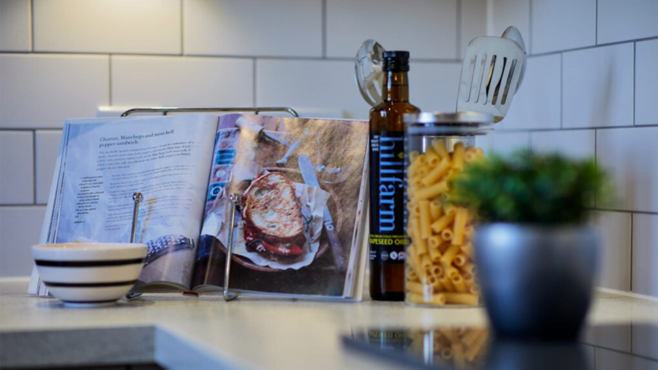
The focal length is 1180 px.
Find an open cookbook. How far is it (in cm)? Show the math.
Position in the image: (197, 203)
Endpoints: (54, 182), (363, 216)
Size in the image = sqrt((363 - 54)**2 + (216 - 182)**2) = 311 px
Actual size ~ 37.4 cm
Distance from the camera = focal length * actual size / size in the image = 1180 * 37.4 / 311 = 141.9 cm
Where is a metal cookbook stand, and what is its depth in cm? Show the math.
Position in the image: (232, 196)
Endpoints: (209, 108), (225, 300)
Size in the image = sqrt((225 - 209)**2 + (300 - 108)**2) = 193 px
Actual size ~ 22.7 cm
Distance from the camera = focal length * actual size / size in the image = 1180 * 22.7 / 193 = 138.8 cm
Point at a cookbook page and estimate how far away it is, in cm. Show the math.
Position in the image: (284, 206)
Endpoints: (259, 292), (309, 118)
Size in the image = sqrt((309 - 259)**2 + (292 - 118)**2) = 181 px
Actual size ~ 21.6 cm
Distance from the camera = focal length * actual size / size in the image = 1180 * 21.6 / 181 = 140.8 cm
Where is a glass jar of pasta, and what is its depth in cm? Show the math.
Position in the image: (432, 209)
Endpoints: (438, 304), (441, 113)
Size in the image = sqrt((441 - 438)**2 + (304 - 113)**2) = 191 px
Actual size ~ 21.3 cm
Distance from the camera = focal length * actual size / size in the image = 1180 * 21.3 / 191 = 131.6 cm
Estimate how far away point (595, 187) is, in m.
1.057
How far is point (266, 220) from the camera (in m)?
1.405
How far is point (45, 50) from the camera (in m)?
1.683
